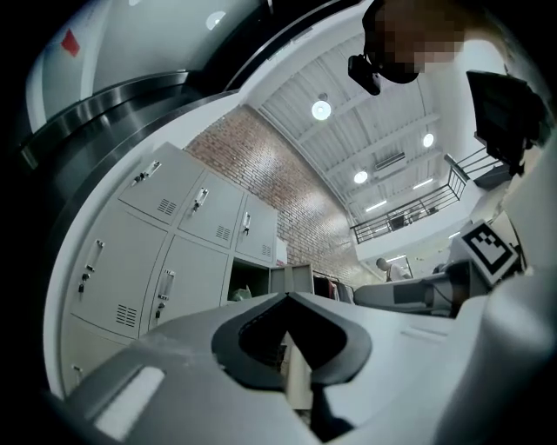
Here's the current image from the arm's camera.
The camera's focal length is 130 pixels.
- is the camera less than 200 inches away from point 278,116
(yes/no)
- Yes
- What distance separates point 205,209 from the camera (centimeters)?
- Around 60.0 centimeters
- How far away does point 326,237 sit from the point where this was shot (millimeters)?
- Around 2581 millimeters
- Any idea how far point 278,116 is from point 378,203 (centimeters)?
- Around 520.1 centimeters
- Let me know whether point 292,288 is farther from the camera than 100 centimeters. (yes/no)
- No
